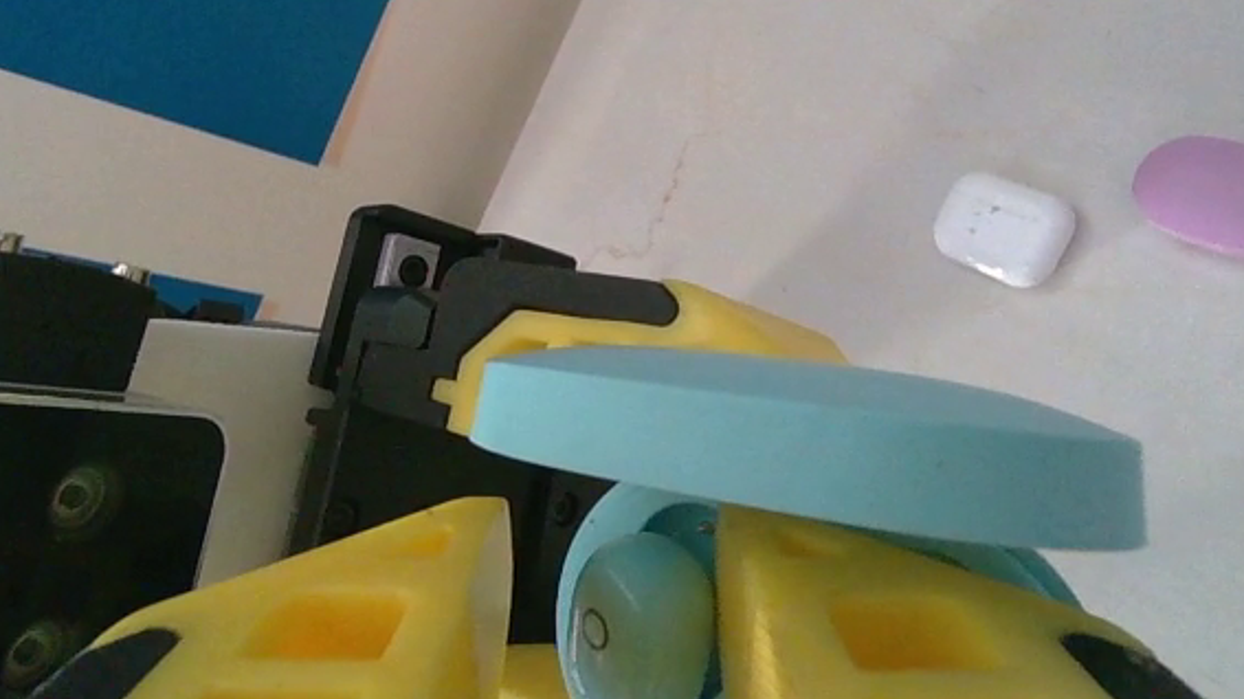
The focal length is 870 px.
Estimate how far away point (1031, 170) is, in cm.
40.6
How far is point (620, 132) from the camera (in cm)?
64.1
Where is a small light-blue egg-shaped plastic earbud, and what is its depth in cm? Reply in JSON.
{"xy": [642, 598], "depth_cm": 8.5}
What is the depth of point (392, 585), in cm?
7.0
